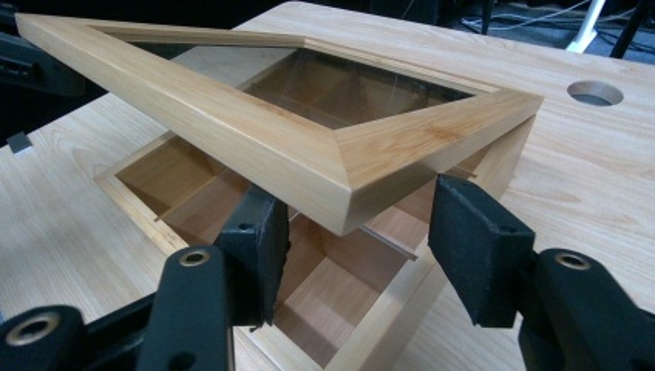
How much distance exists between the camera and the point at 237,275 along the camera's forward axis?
2.76 inches

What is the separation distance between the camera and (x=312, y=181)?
71 mm

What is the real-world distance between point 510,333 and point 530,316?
17.4cm

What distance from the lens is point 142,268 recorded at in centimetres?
27.4

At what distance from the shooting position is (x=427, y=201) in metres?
0.25

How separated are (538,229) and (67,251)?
15.58 inches

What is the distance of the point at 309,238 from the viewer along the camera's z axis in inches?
8.92

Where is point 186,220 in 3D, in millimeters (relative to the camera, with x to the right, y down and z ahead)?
(-93, 23, 222)

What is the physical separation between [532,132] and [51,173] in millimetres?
518

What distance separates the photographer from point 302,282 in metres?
0.24

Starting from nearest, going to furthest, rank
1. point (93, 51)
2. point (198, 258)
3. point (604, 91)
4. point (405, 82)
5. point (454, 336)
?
1. point (198, 258)
2. point (93, 51)
3. point (454, 336)
4. point (405, 82)
5. point (604, 91)

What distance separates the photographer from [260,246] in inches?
2.73

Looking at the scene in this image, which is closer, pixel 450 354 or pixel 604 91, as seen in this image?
pixel 450 354

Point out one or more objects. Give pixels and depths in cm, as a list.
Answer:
- lid (232,116): 8.9 cm

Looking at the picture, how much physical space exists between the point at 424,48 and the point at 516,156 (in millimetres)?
278

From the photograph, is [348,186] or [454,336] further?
[454,336]

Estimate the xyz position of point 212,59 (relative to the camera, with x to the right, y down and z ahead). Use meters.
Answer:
(-0.079, -0.087, 0.231)

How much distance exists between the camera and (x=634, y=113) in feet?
1.08
